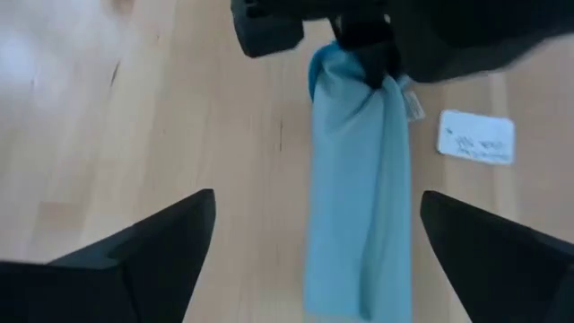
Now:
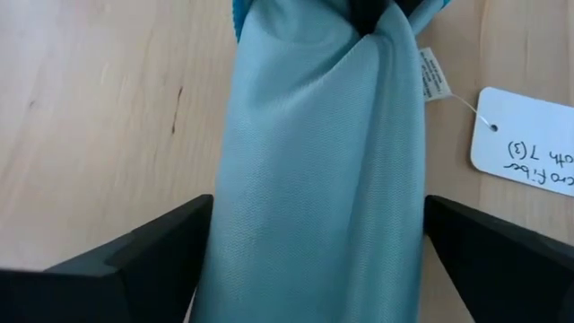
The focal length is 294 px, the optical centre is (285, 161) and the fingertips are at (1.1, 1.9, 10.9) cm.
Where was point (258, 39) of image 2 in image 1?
[323, 98]
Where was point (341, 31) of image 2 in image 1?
[363, 89]
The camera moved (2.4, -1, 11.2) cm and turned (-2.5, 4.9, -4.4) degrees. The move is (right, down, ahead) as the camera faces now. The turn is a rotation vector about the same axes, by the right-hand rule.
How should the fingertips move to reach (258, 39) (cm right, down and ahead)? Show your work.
In image 1: (323, 98)
Lens distortion: small
Without the rotation = (323, 98) rotated by (2.5, -4.9, 4.4) degrees = (303, 87)
Parallax in y = 87 - 39 = 48 px
Pixels from centre = 87 - 161 = -74 px
Depth = (focal length * move down - pixels from centre * move ahead) / parallax = (294 * (-1) - (-74) * 11.2) / 48 = (-294 - (-828.8)) / 48 = 534.8 / 48 = 11.1 cm
Right of the camera = (x - centre x) * depth / focal length = (258 - 285) * 11.1 / 294 = -1.0 cm
Down from the camera = (y - centre y) * depth / focal length = (39 - 161) * 11.1 / 294 = -4.6 cm
Offset = (right, down, depth) - fingertips = (-1.0, -4.6, 11.1) - (1.1, 1.9, 10.9) = (-2.1, -6.5, 0.2) cm
Between the fingers? no
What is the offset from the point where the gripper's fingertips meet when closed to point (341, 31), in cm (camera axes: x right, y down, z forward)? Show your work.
In image 1: (363, 89)
Lens distortion: small
Without the rotation = (363, 89) rotated by (2.5, -4.9, 4.4) degrees = (343, 82)
Parallax in y = 82 - 31 = 51 px
Pixels from centre = 82 - 161 = -79 px
Depth = (focal length * move down - pixels from centre * move ahead) / parallax = (294 * (-1) - (-79) * 11.2) / 51 = (-294 - (-884.8)) / 51 = 590.8 / 51 = 11.6 cm
Right of the camera = (x - centre x) * depth / focal length = (341 - 285) * 11.6 / 294 = 2.2 cm
Down from the camera = (y - centre y) * depth / focal length = (31 - 161) * 11.6 / 294 = -5.1 cm
Offset = (right, down, depth) - fingertips = (2.2, -5.1, 11.6) - (1.1, 1.9, 10.9) = (1.1, -7.0, 0.7) cm
Between the fingers? no
